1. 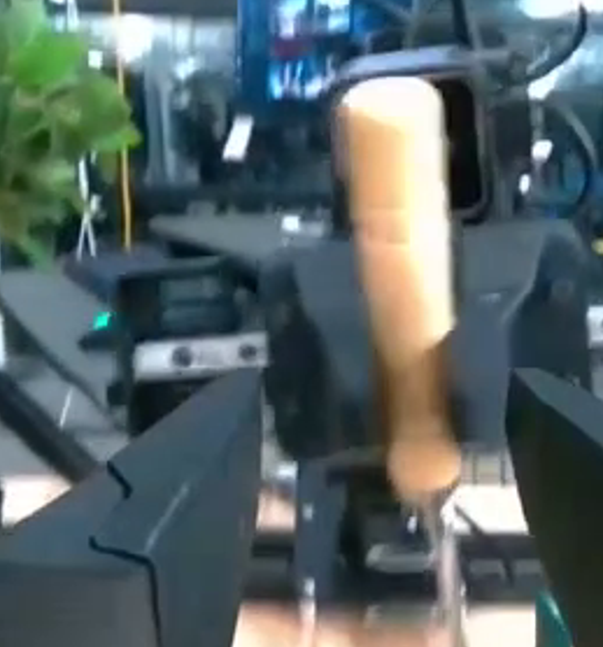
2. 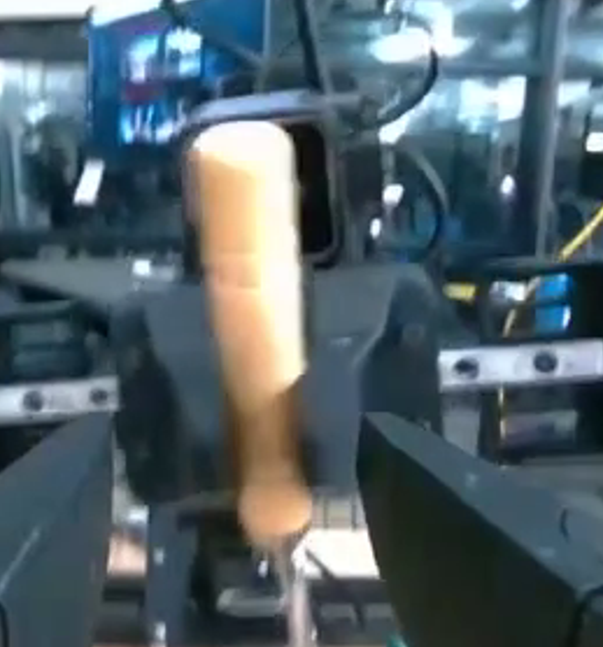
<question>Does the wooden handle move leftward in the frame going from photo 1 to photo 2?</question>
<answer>yes</answer>
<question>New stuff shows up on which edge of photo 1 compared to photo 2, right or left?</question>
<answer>left</answer>
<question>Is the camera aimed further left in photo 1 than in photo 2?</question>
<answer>yes</answer>
